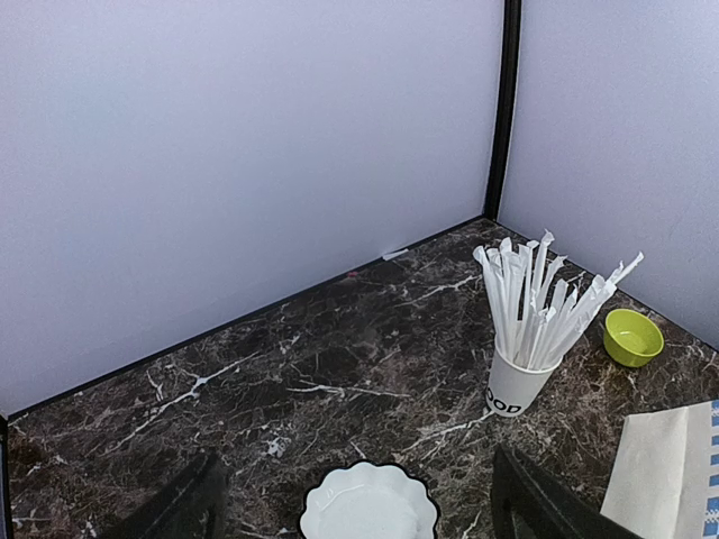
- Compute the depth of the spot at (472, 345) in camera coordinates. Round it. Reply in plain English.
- In camera coordinates, the spot at (472, 345) has a depth of 58 cm.
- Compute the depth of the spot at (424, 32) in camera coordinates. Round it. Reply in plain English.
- In camera coordinates, the spot at (424, 32) has a depth of 61 cm.
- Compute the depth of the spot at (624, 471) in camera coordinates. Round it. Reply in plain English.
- In camera coordinates, the spot at (624, 471) has a depth of 36 cm.
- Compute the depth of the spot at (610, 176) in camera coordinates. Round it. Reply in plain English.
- In camera coordinates, the spot at (610, 176) has a depth of 68 cm.
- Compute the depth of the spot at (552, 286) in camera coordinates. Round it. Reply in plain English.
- In camera coordinates, the spot at (552, 286) has a depth of 69 cm.
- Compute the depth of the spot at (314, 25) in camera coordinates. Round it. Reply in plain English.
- In camera coordinates, the spot at (314, 25) has a depth of 50 cm.
